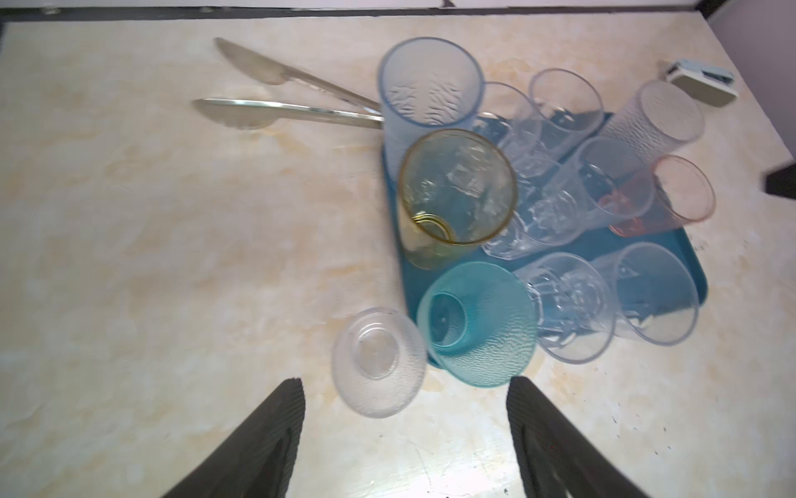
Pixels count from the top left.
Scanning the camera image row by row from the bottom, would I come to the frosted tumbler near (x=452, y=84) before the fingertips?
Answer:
no
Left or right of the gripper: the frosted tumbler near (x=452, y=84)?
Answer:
right
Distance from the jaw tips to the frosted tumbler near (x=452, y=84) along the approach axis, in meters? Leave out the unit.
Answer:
0.222
